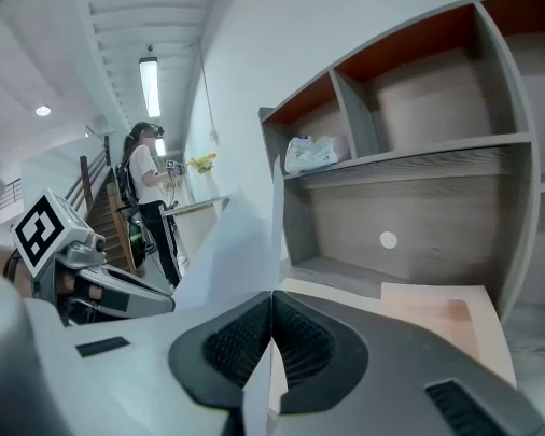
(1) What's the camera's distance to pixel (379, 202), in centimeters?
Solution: roughly 39.7 centimeters
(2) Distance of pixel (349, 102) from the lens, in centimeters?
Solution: roughly 28.1 centimeters
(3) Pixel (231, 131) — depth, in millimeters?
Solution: roughly 1085 millimeters
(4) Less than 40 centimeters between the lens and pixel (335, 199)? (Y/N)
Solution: N
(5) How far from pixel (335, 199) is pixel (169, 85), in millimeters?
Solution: roughly 2840 millimeters
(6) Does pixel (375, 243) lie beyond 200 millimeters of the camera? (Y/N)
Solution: Y
